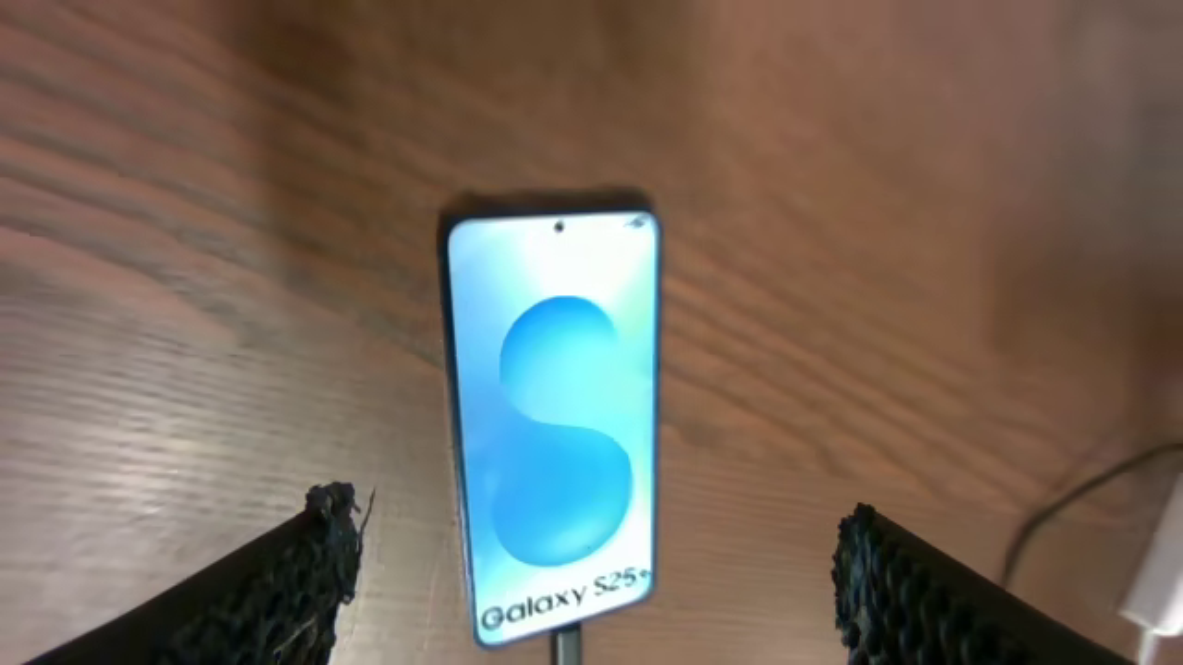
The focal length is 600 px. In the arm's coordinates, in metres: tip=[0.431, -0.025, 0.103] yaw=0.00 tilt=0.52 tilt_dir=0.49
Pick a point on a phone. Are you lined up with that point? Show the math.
Phone: pixel (548, 257)
Spot straight below the gripper: (434, 366)
Error right in the picture ≈ 0.035 m
Error up in the picture ≈ 0.034 m
Picture right, in the arm's axes = (cos(yaw), sin(yaw)) = (cos(0.00), sin(0.00)) = (1.000, 0.000)
Picture up, in the arm's axes = (-sin(yaw), cos(yaw)) = (0.000, 1.000)
Move = error right · picture right + error up · picture up = 0.035 · (1.000, 0.000) + 0.034 · (0.000, 1.000) = (0.035, 0.034) m
Target = tip + move = (0.431, -0.025) + (0.035, 0.034) = (0.466, 0.009) m
Length of the move = √(0.035² + 0.034²) = 0.049 m
Lined up (within 0.02 m)? 0.049 ≥ 0.02, so no
